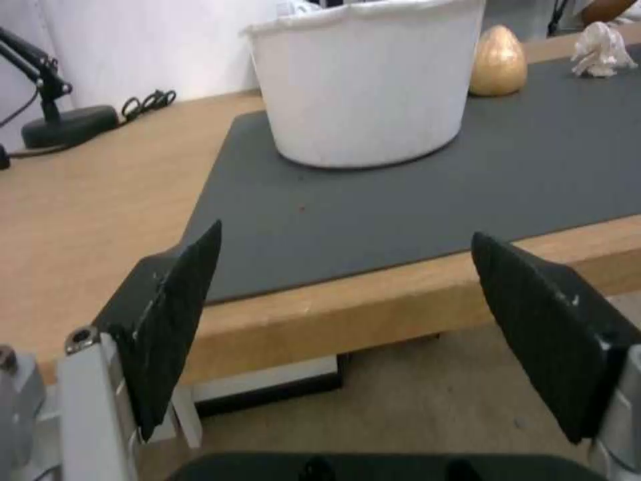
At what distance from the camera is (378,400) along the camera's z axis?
1.03 meters

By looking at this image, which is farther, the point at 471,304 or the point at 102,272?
the point at 102,272

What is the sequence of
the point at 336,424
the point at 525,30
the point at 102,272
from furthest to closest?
the point at 525,30
the point at 336,424
the point at 102,272

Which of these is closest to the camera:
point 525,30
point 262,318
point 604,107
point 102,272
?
point 262,318

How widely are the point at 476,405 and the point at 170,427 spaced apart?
36.68 inches

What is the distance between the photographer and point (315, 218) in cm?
22.0

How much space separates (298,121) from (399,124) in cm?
8.1

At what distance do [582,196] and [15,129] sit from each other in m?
0.95

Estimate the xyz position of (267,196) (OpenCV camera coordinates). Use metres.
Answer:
(-0.041, -0.028, 0.258)

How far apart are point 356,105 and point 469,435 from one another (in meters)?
0.90

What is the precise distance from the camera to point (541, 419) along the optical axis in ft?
2.96

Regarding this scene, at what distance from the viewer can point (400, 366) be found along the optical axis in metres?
1.12

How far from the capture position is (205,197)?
0.27 m

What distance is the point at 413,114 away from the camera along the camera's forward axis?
25.2 cm

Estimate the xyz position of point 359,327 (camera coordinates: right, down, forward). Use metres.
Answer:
(0.019, 0.031, 0.158)

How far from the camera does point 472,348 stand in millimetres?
1138

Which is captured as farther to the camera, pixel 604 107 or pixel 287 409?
pixel 287 409

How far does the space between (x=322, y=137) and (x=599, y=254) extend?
18.4cm

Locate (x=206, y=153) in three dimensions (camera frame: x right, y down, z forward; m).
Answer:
(-0.131, -0.078, 0.379)

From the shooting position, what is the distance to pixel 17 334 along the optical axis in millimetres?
170

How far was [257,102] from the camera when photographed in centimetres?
59.7

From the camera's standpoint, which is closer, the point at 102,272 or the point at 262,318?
the point at 262,318

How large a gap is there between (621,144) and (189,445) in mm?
1091
